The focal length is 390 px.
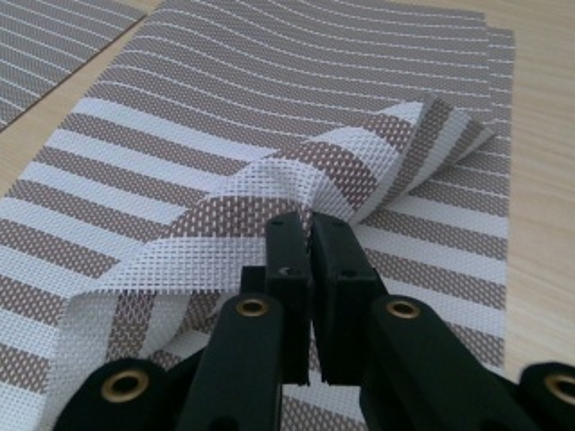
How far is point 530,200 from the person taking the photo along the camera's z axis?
18.9 cm

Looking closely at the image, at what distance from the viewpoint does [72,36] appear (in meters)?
0.261

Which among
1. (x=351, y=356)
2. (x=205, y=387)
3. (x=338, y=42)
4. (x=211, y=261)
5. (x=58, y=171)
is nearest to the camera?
(x=205, y=387)

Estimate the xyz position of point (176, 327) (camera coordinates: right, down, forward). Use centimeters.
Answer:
(-3.7, 3.7, 12.7)

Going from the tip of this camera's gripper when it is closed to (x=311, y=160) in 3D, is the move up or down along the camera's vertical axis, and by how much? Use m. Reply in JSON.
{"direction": "up", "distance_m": 0.026}

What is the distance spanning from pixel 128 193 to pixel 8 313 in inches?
2.90

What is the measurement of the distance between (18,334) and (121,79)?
158mm

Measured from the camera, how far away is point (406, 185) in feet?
0.574

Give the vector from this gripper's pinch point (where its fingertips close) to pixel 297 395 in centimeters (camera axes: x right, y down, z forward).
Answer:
(0.1, 5.9, 3.0)

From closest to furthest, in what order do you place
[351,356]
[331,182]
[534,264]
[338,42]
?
[351,356], [331,182], [534,264], [338,42]

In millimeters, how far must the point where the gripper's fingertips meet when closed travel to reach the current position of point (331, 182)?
36

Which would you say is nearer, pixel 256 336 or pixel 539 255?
pixel 256 336

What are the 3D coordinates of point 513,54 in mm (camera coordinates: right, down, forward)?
(139, -99, 248)

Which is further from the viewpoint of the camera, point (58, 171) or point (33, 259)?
point (58, 171)

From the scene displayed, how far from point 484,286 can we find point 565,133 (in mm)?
107

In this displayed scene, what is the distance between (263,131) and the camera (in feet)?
0.697

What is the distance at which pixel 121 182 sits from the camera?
0.195 metres

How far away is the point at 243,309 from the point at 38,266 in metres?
0.144

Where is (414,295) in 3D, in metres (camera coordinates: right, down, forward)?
(0.052, 0.033, 0.163)

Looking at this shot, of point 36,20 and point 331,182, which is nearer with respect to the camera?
point 331,182

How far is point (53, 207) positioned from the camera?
7.36 inches

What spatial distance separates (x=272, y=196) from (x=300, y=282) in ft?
0.194

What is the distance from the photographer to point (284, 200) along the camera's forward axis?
0.132m

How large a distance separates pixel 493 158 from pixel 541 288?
69 millimetres

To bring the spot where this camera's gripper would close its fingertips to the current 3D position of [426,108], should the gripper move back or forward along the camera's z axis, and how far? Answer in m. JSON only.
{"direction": "forward", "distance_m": 0.047}

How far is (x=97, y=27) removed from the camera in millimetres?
267

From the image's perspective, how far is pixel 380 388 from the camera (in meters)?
0.069
